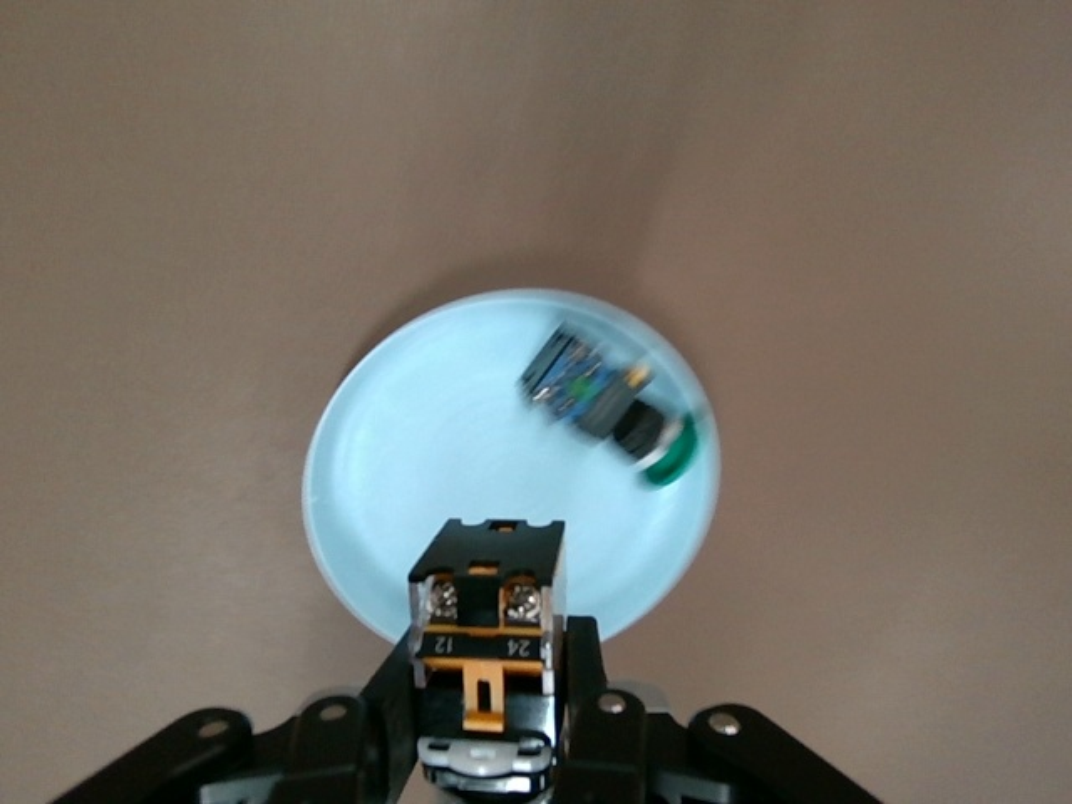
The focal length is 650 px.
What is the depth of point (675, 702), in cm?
37.1
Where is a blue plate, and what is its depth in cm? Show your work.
Pixel: (429, 436)
Opposite edges: (304, 467), (718, 461)
Apparent size = sqrt((718 - 304)^2 + (467 - 461)^2) = 414 px
Physical size ≈ 18.4 cm
Distance from the camera = focal length * physical size / apparent size = 650 * 18.4 / 414 = 28.9 cm
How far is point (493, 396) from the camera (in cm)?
29.3
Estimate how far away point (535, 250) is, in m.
0.278
